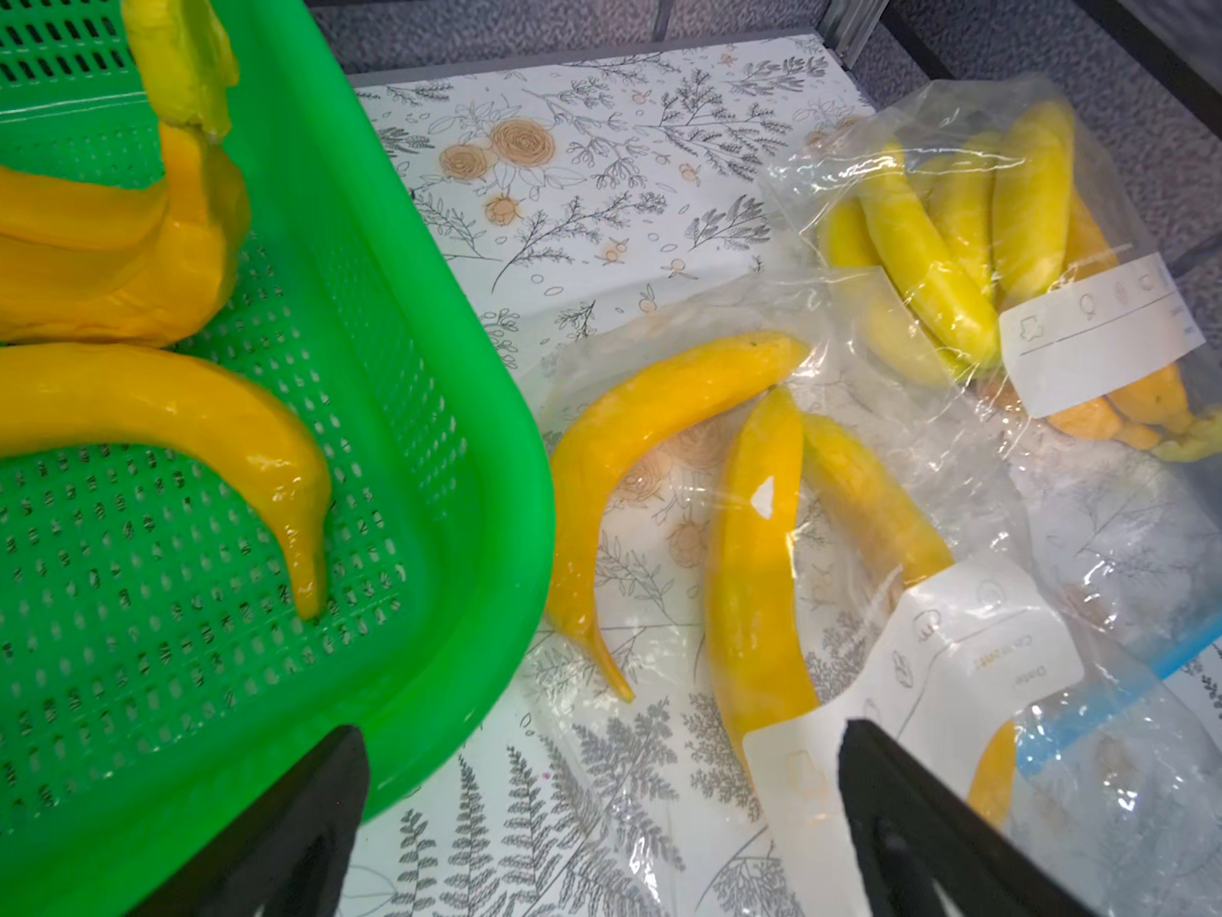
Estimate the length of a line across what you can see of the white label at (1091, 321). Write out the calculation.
True size ≈ 5.2 cm
Edge pixels: (1075, 282), (1118, 387)
Size in the image = √((1118 − 1075)² + (387 − 282)²) = 113 px
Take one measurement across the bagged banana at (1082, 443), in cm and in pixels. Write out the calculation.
True size ≈ 31.1 cm
Edge pixels: (896, 104), (1197, 651)
Size in the image = √((1197 − 896)² + (651 − 104)²) = 624 px
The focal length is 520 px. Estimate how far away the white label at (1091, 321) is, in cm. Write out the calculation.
Distance = focal length × true size / size in the image = 520 × 5.2 / 113 = 23.9 cm
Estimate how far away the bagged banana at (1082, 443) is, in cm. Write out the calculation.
Distance = focal length × true size / size in the image = 520 × 31.1 / 624 = 25.9 cm
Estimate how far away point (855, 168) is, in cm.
27.9
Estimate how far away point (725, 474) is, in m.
0.234
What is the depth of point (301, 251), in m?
0.245
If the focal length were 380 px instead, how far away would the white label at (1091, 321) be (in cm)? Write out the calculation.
Distance = focal length × true size / size in the image = 380 × 5.2 / 113 = 17.5 cm
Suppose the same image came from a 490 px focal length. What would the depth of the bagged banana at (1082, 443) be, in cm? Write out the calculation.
Distance = focal length × true size / size in the image = 490 × 31.1 / 624 = 24.4 cm
